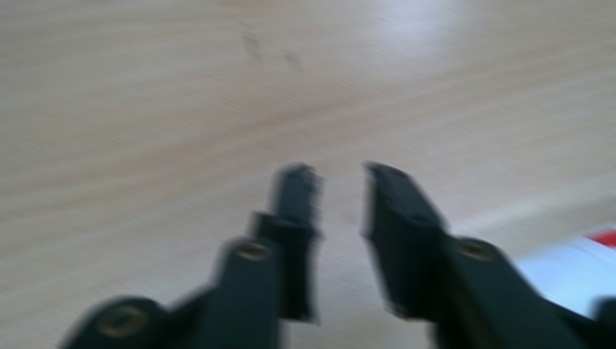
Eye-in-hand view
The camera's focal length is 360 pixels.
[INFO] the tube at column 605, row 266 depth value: 4 inches.
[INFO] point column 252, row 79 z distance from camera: 8 inches.
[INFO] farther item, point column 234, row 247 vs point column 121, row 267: Point column 121, row 267.
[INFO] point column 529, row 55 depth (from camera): 8 inches.
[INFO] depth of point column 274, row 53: 8 inches.
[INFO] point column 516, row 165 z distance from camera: 7 inches.
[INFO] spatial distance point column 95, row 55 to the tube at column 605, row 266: 10 inches.
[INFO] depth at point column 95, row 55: 8 inches.
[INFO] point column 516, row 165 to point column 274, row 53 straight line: 6 inches.
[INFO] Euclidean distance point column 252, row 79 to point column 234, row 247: 6 inches.
